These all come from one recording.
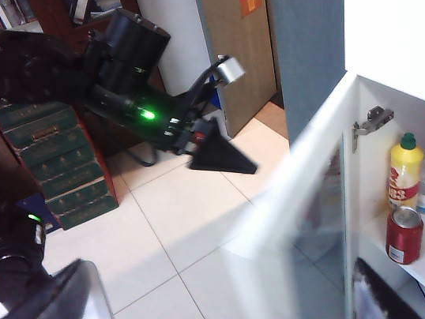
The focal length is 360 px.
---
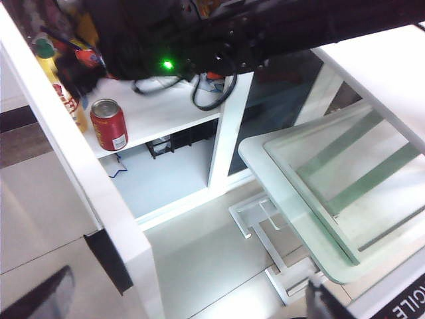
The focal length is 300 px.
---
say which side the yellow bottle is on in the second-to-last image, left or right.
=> Right.
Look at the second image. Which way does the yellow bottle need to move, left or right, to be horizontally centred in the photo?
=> Right.
